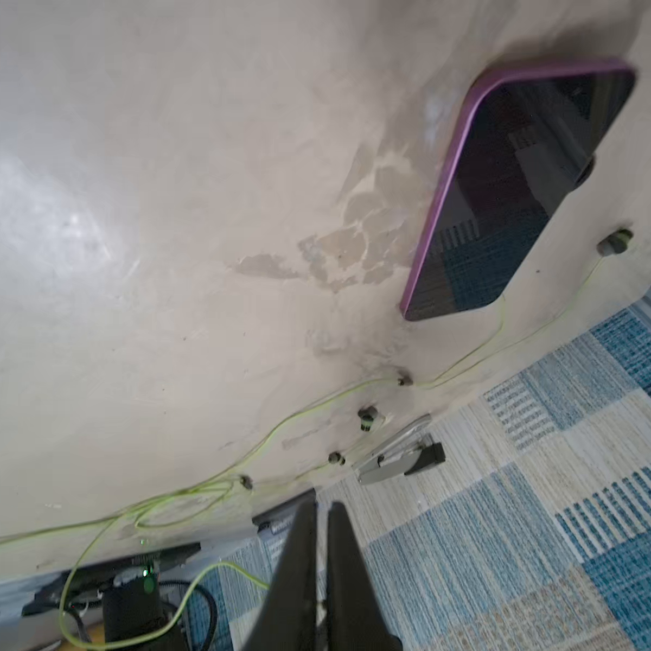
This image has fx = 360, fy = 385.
The lateral and vertical move bringing the gripper in line with the purple-edged phone is 9.5 cm right and 5.8 cm up.
In camera coordinates, the purple-edged phone has a depth of 18.2 cm.
